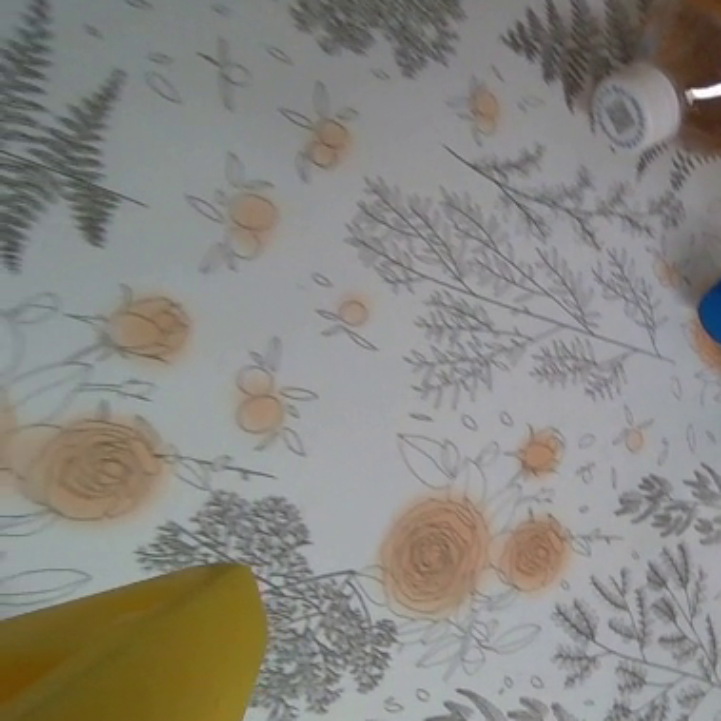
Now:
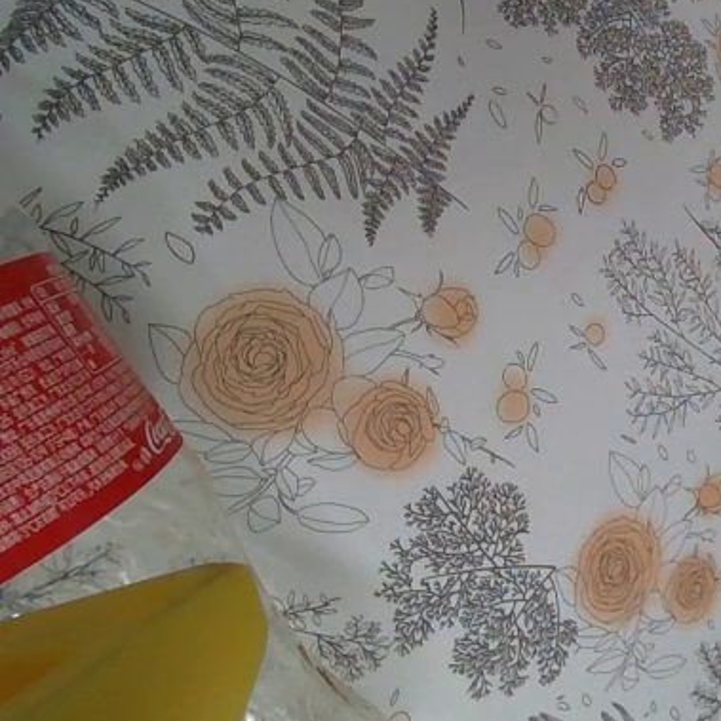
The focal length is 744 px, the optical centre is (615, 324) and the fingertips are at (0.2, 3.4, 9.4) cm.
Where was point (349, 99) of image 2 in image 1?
out of view
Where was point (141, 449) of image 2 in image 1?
out of view
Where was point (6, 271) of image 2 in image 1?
out of view
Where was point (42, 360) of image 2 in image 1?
out of view
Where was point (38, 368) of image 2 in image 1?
out of view
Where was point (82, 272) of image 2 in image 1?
out of view
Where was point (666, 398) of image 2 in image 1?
[462, 363]
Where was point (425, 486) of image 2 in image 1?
[159, 523]
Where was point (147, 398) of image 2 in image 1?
out of view
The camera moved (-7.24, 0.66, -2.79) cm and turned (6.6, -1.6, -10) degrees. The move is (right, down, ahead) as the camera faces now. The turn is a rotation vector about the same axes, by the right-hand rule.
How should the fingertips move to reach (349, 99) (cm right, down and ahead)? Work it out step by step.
Match in image 1: out of view, so can't triangulate
Depth by eye: about 21.8 cm
Right of the camera = (x - centre x) * depth / focal length = (349 - 615) * 21.8 / 744 = -7.8 cm
Down from the camera = (y - centre y) * depth / focal length = (99 - 324) * 21.8 / 744 = -6.6 cm
Offset = (right, down, depth) - fingertips = (-7.8, -6.6, 21.8) - (0.2, 3.4, 9.4) = (-8.0, -10.0, 12.4) cm
If I closed now, would that point be between the fingertips? no
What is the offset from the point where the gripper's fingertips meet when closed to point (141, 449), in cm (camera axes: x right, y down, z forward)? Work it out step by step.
Match in image 1: out of view, so can't triangulate
Depth by eye: about 13.7 cm
Right of the camera = (x - centre x) * depth / focal length = (141 - 615) * 13.7 / 744 = -8.7 cm
Down from the camera = (y - centre y) * depth / focal length = (449 - 324) * 13.7 / 744 = 2.3 cm
Offset = (right, down, depth) - fingertips = (-8.7, 2.3, 13.7) - (0.2, 3.4, 9.4) = (-8.9, -1.1, 4.3) cm
If I closed now, would that point be between the fingertips? no
